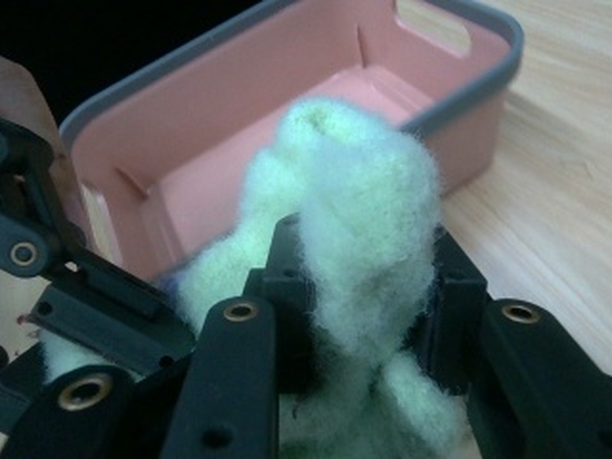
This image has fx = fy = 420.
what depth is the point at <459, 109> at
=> around 20.8 cm
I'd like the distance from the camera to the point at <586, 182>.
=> around 25.6 cm
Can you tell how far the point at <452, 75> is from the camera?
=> around 29.3 cm
